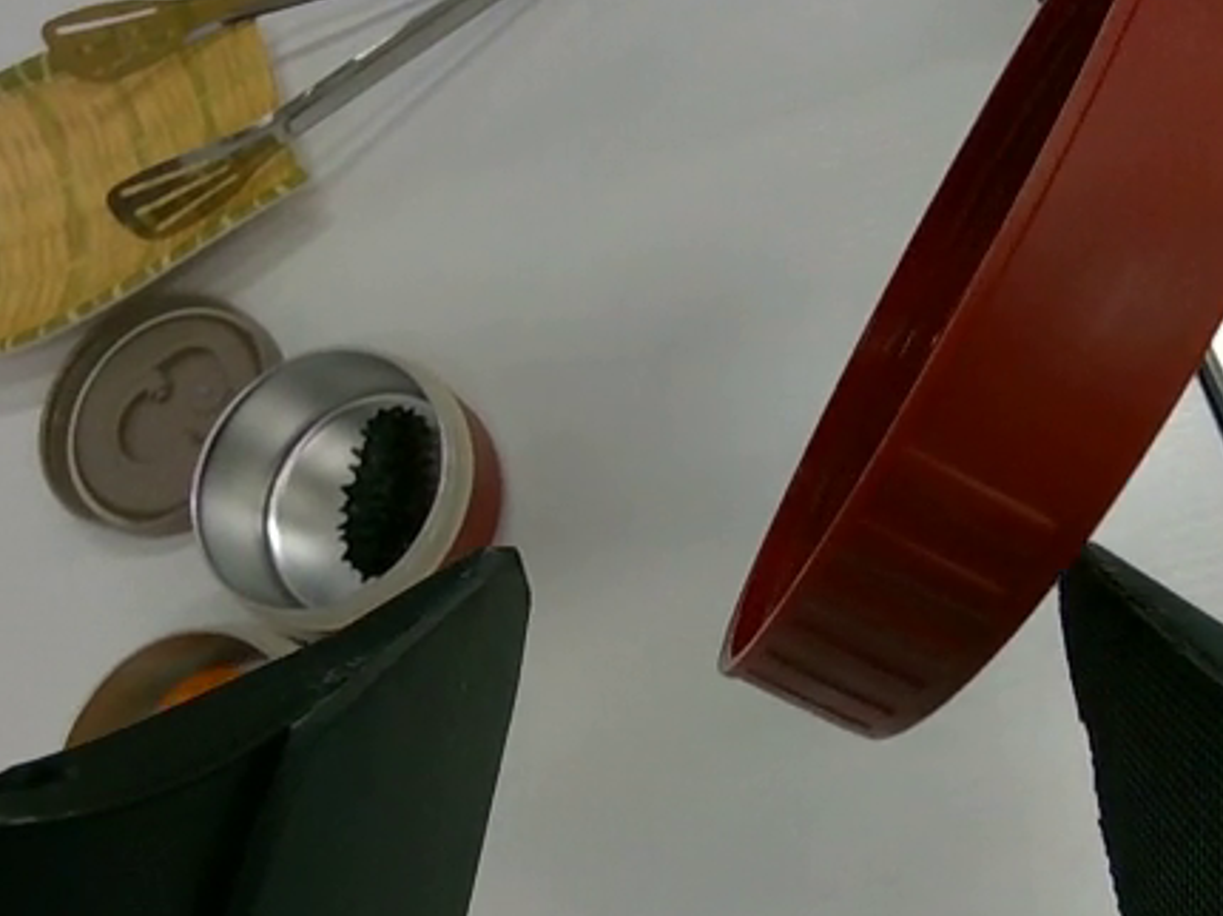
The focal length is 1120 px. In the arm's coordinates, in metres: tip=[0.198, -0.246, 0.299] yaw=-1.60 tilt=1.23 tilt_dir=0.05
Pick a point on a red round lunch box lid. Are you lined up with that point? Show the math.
Red round lunch box lid: pixel (1056, 302)
Spot straight below the gripper: (963, 743)
Offset right in the image ≈ 0.037 m
Offset up in the image ≈ 0.007 m
Image right, in the arm's axes = (cos(yaw), sin(yaw)) = (cos(-1.60), sin(-1.60)) = (-0.029, -1.000)
Image up, in the arm's axes = (-sin(yaw), cos(yaw)) = (1.000, -0.029)
Move = offset right × image right + offset up × image up = 0.037 × (-0.029, -1.000) + 0.007 × (1.000, -0.029) = (0.006, -0.037) m
New position = tip + move = (0.198, -0.246) + (0.006, -0.037) = (0.204, -0.283) m
Distance to move = √(0.006² + (-0.037)²) = 0.037 m
Lined up (within 0.02 m)? 0.037 ≥ 0.02, so no
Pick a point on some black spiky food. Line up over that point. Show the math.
Black spiky food: pixel (393, 487)
Spot straight below the gripper: (963, 743)
Offset right in the image ≈ -0.223 m
Offset up in the image ≈ 0.103 m
Image right, in the arm's axes = (cos(yaw), sin(yaw)) = (cos(-1.60), sin(-1.60)) = (-0.029, -1.000)
Image up, in the arm's axes = (-sin(yaw), cos(yaw)) = (1.000, -0.029)
Move = offset right × image right + offset up × image up = -0.223 × (-0.029, -1.000) + 0.103 × (1.000, -0.029) = (0.109, 0.220) m
New position = tip + move = (0.198, -0.246) + (0.109, 0.220) = (0.307, -0.026) m
Distance to move = √(0.109² + 0.220²) = 0.246 m
Lined up before moving (within 0.02 m)? 0.246 ≥ 0.02, so no
